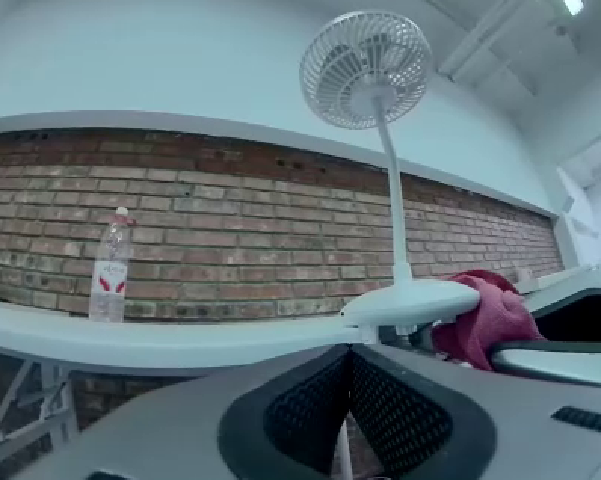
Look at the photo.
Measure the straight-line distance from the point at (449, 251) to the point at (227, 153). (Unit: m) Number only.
1.190

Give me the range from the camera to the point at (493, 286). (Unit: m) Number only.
0.125

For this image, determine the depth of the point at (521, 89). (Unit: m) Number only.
1.806

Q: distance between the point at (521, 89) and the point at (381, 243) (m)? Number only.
3.341

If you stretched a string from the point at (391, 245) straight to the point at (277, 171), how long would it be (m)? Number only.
0.596

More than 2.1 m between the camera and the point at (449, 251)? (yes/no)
no

